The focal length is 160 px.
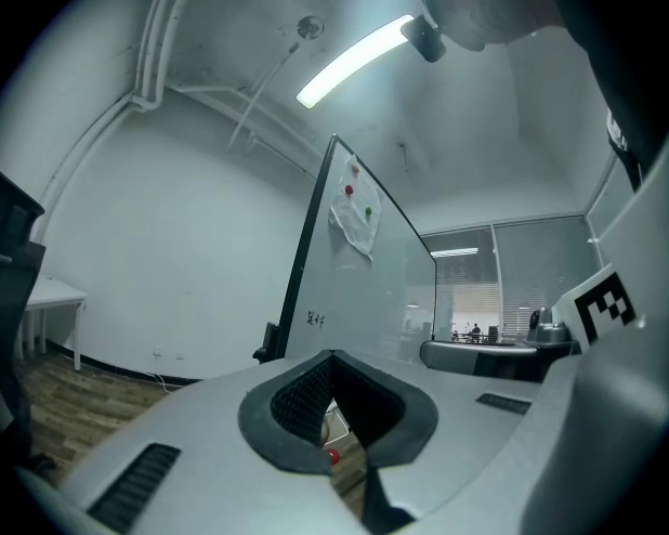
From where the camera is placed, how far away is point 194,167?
1375 millimetres

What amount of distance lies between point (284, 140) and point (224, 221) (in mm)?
1447

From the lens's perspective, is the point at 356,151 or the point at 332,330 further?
the point at 356,151

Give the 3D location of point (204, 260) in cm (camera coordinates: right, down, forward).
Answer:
(-142.0, -8.4, 150.2)

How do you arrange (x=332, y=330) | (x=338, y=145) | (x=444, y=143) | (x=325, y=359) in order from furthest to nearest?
(x=444, y=143), (x=338, y=145), (x=332, y=330), (x=325, y=359)

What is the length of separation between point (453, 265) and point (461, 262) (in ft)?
0.356

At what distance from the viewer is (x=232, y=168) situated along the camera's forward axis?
1721 millimetres

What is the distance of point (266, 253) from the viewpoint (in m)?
2.039

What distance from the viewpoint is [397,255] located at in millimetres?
650

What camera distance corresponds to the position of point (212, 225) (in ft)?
5.160

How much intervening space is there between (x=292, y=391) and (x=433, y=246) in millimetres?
2264

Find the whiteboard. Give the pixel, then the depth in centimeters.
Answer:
[368, 297], 47.7 centimeters

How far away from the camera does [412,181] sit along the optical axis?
92.52 inches

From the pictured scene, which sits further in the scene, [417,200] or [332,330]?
[417,200]

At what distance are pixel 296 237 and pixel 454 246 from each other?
2.130m

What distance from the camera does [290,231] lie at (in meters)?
2.313

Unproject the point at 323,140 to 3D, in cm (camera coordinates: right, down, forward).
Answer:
(-17.2, -196.3, 215.4)

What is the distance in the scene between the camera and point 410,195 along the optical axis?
2.305m
